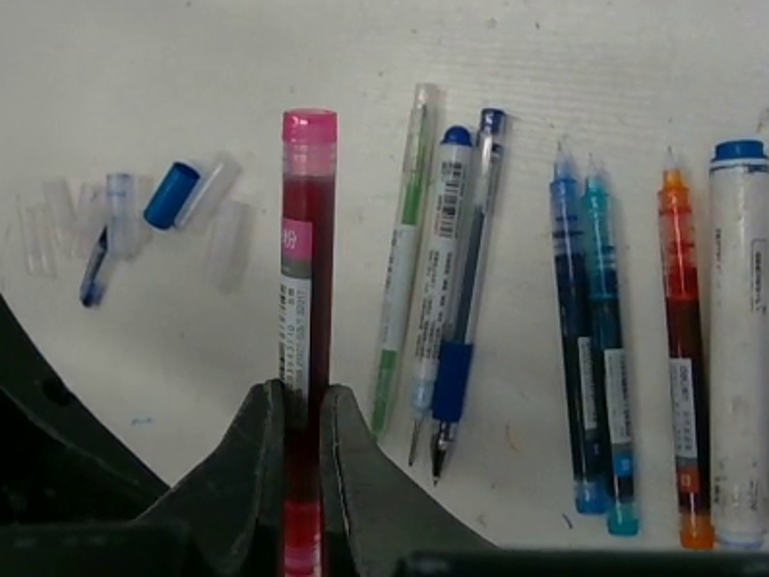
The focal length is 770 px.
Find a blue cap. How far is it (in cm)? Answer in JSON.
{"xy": [181, 179], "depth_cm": 35.0}
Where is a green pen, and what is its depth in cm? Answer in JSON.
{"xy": [425, 115], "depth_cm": 28.7}
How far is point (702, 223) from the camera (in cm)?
23.0
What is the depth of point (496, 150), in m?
0.266
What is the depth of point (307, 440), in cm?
13.5
